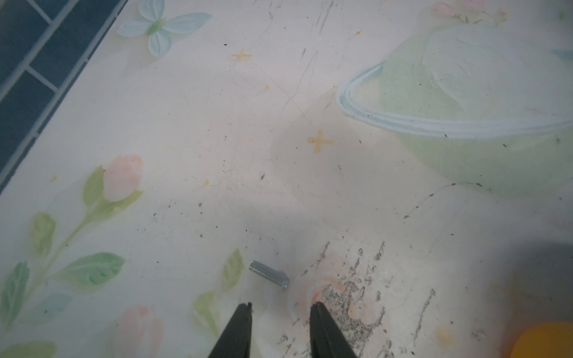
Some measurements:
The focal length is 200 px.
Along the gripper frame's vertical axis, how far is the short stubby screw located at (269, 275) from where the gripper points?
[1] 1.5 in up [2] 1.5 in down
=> [2] 1.5 in down
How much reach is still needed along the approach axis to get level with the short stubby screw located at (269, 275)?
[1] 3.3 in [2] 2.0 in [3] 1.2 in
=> [2] 2.0 in
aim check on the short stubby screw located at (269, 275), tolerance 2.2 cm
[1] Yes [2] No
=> [2] No
